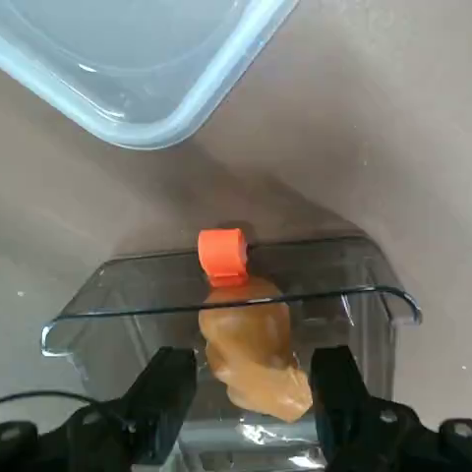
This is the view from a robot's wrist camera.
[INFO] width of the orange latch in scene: 1.7 centimetres.
